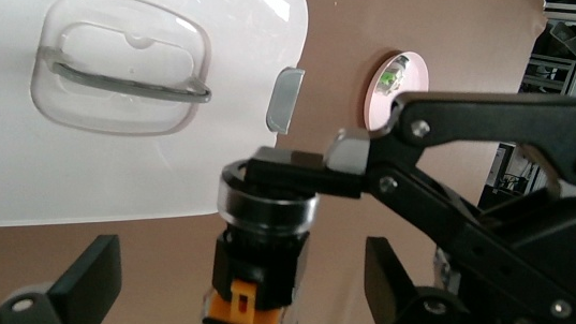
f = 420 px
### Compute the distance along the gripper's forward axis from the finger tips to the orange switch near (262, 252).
1.0 centimetres from the fingertips.

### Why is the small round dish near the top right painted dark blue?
The small round dish is actually pale pink, not dark blue.

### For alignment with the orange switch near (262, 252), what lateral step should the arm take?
Just about 0.8 centimetres right.

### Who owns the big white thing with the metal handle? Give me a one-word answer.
Unknown

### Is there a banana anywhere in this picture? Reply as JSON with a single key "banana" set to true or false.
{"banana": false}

